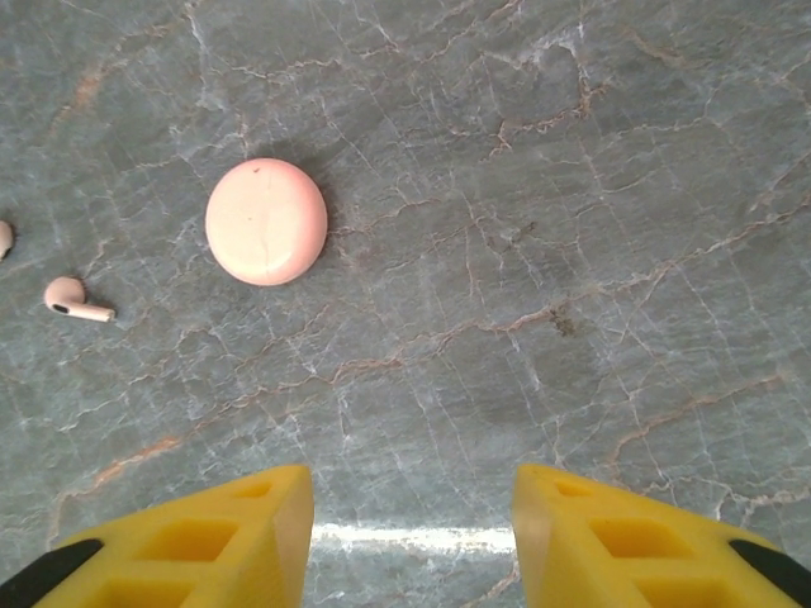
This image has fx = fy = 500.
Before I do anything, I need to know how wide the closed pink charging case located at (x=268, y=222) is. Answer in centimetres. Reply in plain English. The breadth of the closed pink charging case located at (x=268, y=222) is about 4.9 centimetres.
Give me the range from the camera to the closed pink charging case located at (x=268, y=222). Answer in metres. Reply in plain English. Relative to the camera, the closed pink charging case located at (x=268, y=222) sits at a depth of 0.184 metres.
